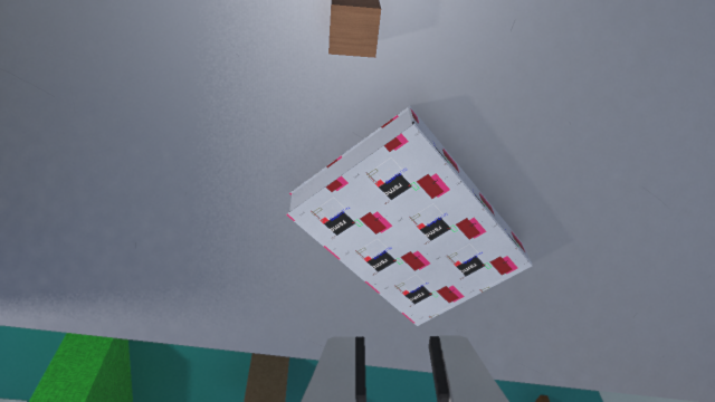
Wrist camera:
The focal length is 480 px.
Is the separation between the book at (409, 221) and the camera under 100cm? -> yes
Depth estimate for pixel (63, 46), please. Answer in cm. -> 35.1cm
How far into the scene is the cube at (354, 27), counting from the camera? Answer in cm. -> 31.8cm
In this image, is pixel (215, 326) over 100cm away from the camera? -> no
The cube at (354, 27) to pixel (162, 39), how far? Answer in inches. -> 5.6in
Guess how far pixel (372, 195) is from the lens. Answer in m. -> 0.401m
